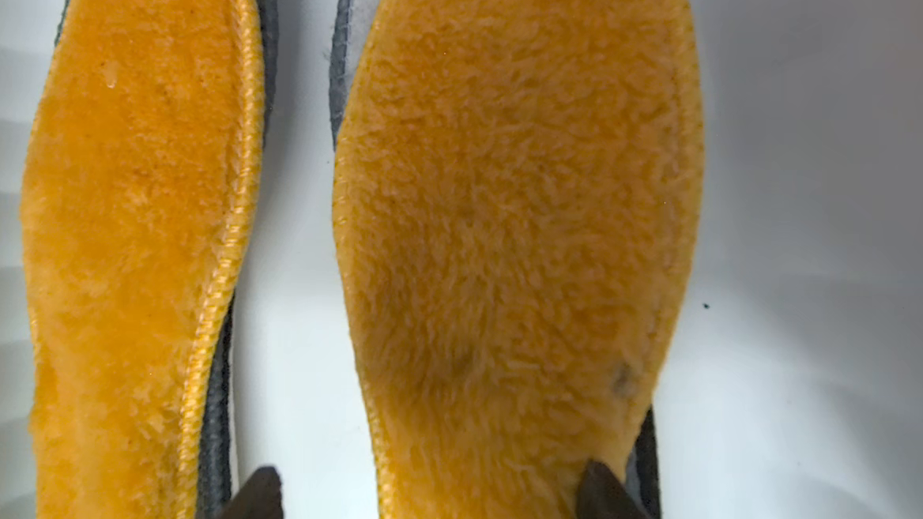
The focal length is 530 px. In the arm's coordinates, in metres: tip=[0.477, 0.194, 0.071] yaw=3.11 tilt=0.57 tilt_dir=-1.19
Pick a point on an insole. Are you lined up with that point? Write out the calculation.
Insole: pixel (520, 137)
Spot straight below the gripper: (440, 469)
Error right in the image ≈ 0.015 m
Error up in the image ≈ 0.062 m
Image right, in the arm's axes = (cos(yaw), sin(yaw)) = (cos(3.11), sin(3.11)) = (-1.000, 0.032)
Image up, in the arm's axes = (-sin(yaw), cos(yaw)) = (-0.032, -1.000)
Move = error right × image right + error up × image up = 0.015 × (-1.000, 0.032) + 0.062 × (-0.032, -1.000) = (-0.017, -0.062) m
New position = tip + move = (0.477, 0.194) + (-0.017, -0.062) = (0.460, 0.132) m
Length of the move = √((-0.017)² + (-0.062)²) = 0.064 m
Lined up (within 0.02 m)? 0.064 ≥ 0.02, so no
